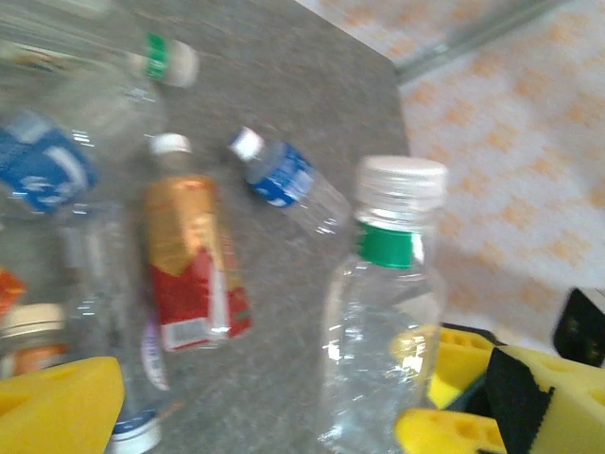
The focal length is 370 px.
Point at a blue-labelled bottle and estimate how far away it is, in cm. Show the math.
Position in the image: (280, 174)
Endpoints: (268, 201), (308, 161)
Apparent size = √((308 - 268)² + (201 - 161)²) = 57 px
Actual size ≈ 6.3 cm
Depth = focal length × actual size / apparent size = 370 × 6.3 / 57 = 40.9 cm
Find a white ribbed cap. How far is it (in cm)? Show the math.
Position in the image: (395, 183)
Endpoints: (357, 183), (445, 183)
Apparent size = 445 - 357 = 88 px
Actual size ≈ 3.9 cm
Depth = focal length × actual size / apparent size = 370 × 3.9 / 88 = 16.4 cm
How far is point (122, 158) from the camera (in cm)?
28.8
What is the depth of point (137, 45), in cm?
31.1
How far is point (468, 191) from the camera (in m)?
0.713
